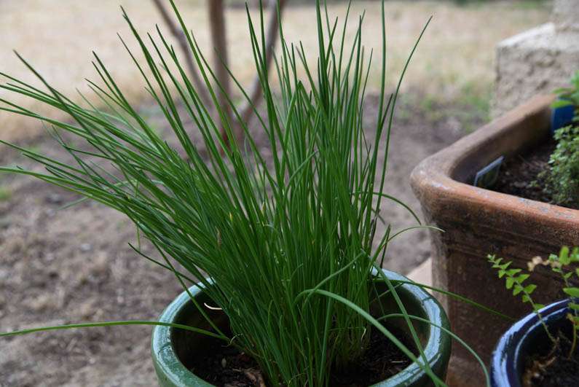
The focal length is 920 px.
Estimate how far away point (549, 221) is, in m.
0.881
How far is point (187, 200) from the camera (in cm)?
77.9
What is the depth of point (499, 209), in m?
0.905
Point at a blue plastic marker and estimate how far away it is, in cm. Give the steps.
Position in the image: (561, 117)
Opposite edges: (550, 133), (573, 105)
Apparent span = √((573 - 550)² + (133 - 105)²) = 36 px
True span ≈ 4.5 cm
Depth = focal length × true span / apparent span = 920 × 4.5 / 36 = 115.0 cm
